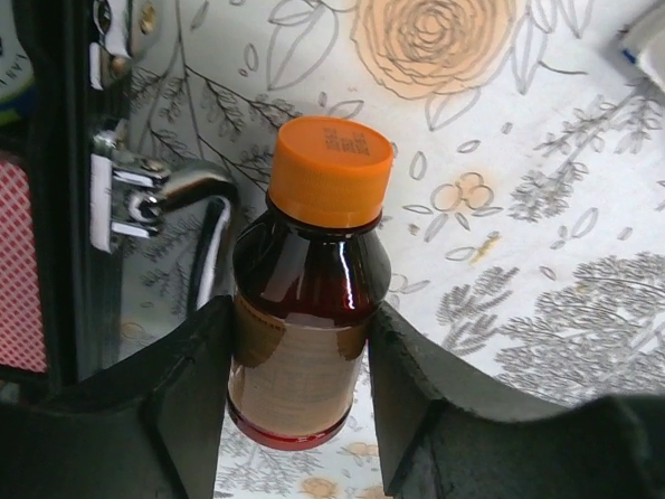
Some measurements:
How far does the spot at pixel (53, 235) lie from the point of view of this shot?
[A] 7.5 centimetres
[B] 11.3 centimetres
B
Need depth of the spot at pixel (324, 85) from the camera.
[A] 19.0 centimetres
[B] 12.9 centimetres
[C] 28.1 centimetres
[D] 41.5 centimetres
B
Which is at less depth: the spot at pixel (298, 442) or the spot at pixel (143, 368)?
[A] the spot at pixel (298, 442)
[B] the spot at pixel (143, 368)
B
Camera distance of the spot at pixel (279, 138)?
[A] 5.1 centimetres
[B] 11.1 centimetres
B
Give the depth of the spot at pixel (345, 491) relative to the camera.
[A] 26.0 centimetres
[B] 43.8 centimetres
A
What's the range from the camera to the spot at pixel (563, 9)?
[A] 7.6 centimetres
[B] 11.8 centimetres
B
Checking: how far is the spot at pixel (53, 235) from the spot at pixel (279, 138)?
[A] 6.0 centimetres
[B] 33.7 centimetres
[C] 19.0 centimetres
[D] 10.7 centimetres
A
